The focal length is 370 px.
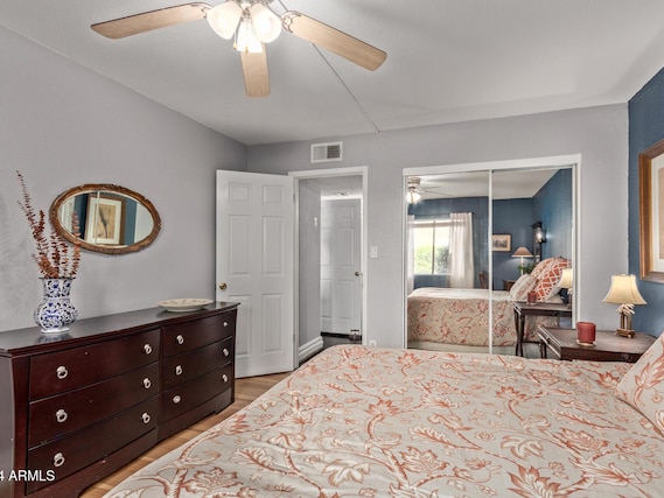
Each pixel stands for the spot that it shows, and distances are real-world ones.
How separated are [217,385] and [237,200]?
1816mm

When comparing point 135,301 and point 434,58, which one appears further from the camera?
point 135,301

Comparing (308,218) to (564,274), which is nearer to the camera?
(564,274)

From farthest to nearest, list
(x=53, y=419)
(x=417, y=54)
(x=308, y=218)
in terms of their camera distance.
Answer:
(x=308, y=218) → (x=417, y=54) → (x=53, y=419)

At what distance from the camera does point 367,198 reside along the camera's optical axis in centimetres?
379

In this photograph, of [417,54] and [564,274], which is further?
[564,274]

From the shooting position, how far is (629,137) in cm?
292

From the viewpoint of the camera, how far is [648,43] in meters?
2.14

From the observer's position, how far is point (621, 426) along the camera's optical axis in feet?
3.77

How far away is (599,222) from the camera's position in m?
3.02

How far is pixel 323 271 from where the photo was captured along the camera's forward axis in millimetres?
5900

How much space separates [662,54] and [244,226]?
355 cm

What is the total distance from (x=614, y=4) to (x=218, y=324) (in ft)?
10.7

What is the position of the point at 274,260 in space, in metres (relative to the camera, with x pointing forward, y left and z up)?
(3.97, 0.61, -0.12)

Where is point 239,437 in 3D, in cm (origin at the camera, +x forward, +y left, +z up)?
(110, 27, -56)

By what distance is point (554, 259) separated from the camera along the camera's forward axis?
10.5 feet

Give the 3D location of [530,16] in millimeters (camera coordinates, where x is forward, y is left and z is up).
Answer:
(1923, -1065, 1246)

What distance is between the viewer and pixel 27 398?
1.76 metres

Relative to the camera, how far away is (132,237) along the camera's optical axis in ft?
9.55

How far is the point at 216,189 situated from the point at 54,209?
1.57 m

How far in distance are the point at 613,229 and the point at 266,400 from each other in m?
3.15

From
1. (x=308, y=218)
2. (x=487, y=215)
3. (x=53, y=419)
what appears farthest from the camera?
(x=308, y=218)

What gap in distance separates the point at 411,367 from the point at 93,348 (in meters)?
1.72
